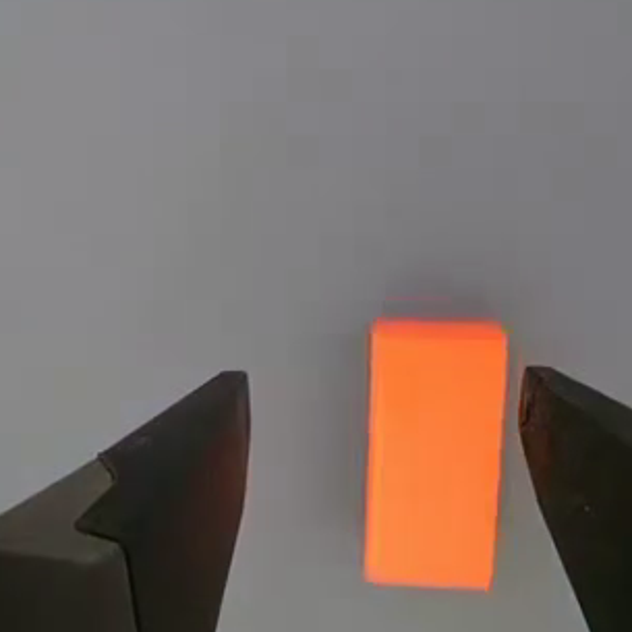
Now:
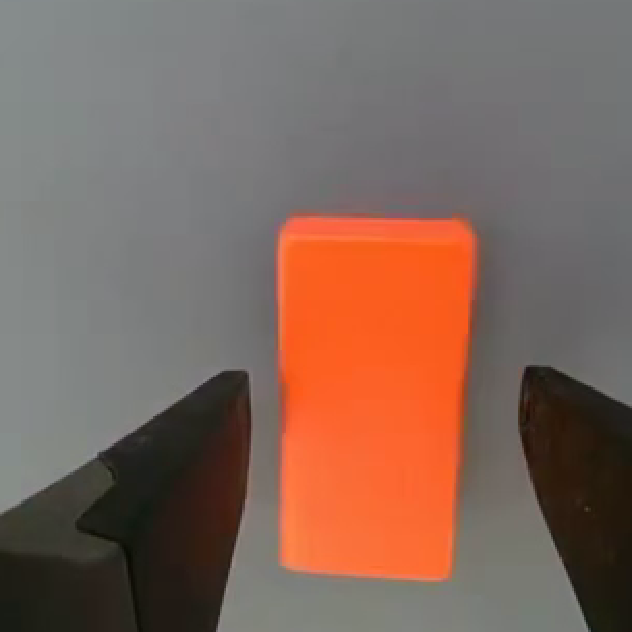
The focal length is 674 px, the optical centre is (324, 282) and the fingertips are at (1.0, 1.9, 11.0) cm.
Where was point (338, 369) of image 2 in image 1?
[415, 427]
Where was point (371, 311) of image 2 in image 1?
[439, 386]
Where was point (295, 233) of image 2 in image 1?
[380, 329]
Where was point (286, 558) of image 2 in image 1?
[369, 573]
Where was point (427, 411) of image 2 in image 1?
[480, 458]
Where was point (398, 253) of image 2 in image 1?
[459, 348]
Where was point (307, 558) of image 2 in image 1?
[382, 572]
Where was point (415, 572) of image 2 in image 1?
[463, 581]
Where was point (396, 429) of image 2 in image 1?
[458, 471]
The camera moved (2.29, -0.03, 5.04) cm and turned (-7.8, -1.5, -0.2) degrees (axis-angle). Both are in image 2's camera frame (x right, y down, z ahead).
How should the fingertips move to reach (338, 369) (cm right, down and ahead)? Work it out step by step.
Same point in image 1: (415, 427)
Lens distortion: small
Corrected for the turn = (415, 427) rotated by (7.8, 1.5, 0.2) degrees = (431, 334)
Parallax in x = 431 - 338 = 93 px
Pixels from centre = 431 - 324 = 107 px
Depth = (focal length * move right - pixels from centre * move ahead) / parallax = (674 * 2.29 - 107 * 5.04) / 93 = (1543.46 - 539.28) / 93 = 1004.18 / 93 = 10.8 cm
Right of the camera = (x - centre x) * depth / focal length = (338 - 324) * 10.8 / 674 = 0.2 cm
Down from the camera = (y - centre y) * depth / focal length = (369 - 282) * 10.8 / 674 = 1.4 cm
Offset = (right, down, depth) - fingertips = (0.2, 1.4, 10.8) - (1.0, 1.9, 11.0) = (-0.8, -0.5, -0.2) cm
Between the fingers? yes
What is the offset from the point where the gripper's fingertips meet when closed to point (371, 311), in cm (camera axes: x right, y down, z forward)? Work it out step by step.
Same point in image 1: (439, 386)
Lens distortion: small
Corrected for the turn = (439, 386) rotated by (7.8, 1.5, 0.2) degrees = (456, 294)
Parallax in x = 456 - 371 = 85 px
Pixels from centre = 456 - 324 = 132 px
Depth = (focal length * move right - pixels from centre * move ahead) / parallax = (674 * 2.29 - 132 * 5.04) / 85 = (1543.46 - 665.28) / 85 = 878.18 / 85 = 10.3 cm
Right of the camera = (x - centre x) * depth / focal length = (371 - 324) * 10.3 / 674 = 0.7 cm
Down from the camera = (y - centre y) * depth / focal length = (311 - 282) * 10.3 / 674 = 0.4 cm
Offset = (right, down, depth) - fingertips = (0.7, 0.4, 10.3) - (1.0, 1.9, 11.0) = (-0.3, -1.5, -0.7) cm
Between the fingers? maybe
